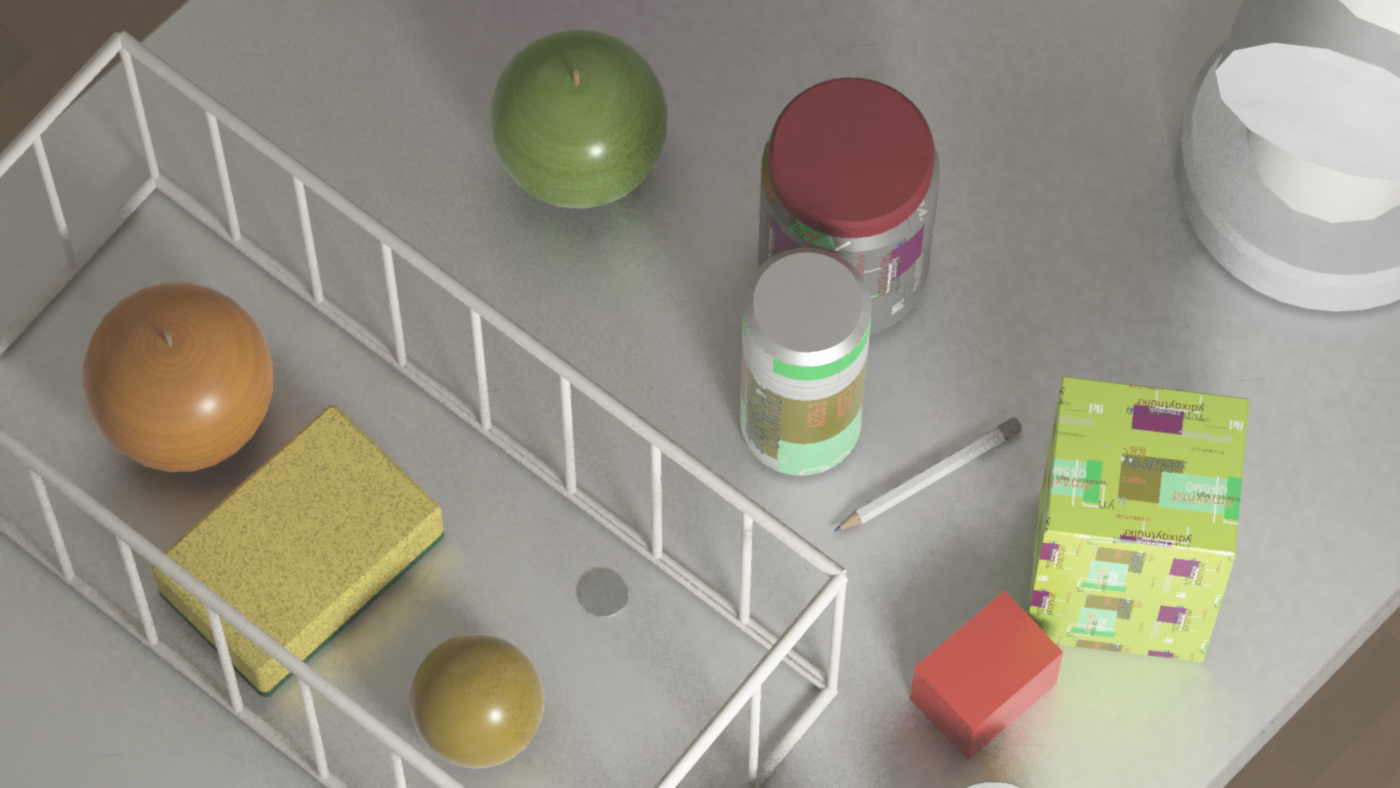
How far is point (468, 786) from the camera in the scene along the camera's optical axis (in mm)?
2070

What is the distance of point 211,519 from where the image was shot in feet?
6.820

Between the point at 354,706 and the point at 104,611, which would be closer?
the point at 354,706

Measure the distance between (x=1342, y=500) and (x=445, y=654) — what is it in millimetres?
399

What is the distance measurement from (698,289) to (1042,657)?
0.785ft

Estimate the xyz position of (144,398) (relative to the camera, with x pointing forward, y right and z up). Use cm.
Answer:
(206.2, -23.5, -0.2)

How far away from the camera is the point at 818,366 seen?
78.88 inches

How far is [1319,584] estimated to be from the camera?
2.105m

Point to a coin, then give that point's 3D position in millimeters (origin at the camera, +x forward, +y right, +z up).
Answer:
(603, 594), at (2100, -42, -86)

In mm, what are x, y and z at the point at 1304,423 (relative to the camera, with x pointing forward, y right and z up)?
(2133, 264, -13)

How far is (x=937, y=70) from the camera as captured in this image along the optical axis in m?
2.196

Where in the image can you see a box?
(1137, 517)

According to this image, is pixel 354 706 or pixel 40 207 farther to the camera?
pixel 40 207

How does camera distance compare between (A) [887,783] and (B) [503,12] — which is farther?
(B) [503,12]

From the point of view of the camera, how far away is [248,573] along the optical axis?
2070mm

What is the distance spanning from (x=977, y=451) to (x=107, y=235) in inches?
15.61

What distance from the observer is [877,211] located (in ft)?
6.686

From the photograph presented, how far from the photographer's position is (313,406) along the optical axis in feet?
7.004

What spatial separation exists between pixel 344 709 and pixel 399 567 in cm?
17.3
